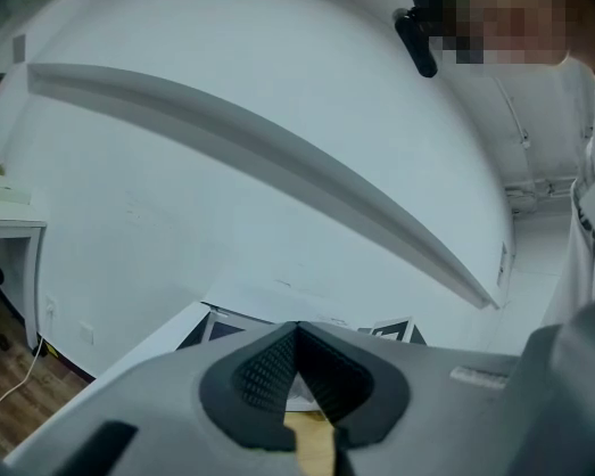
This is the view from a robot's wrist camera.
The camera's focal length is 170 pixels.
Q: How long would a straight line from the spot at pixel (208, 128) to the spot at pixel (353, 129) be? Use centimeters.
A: 59.6
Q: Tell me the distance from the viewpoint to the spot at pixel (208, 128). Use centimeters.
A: 60.3
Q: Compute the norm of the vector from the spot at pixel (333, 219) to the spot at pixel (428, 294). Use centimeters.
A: 94.4
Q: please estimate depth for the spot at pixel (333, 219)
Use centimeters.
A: 78.1
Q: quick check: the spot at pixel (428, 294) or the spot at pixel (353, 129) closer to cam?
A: spot at pixel (353, 129)
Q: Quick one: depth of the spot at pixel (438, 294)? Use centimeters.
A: 107.9
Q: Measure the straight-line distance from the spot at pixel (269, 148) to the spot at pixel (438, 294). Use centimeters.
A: 150.7
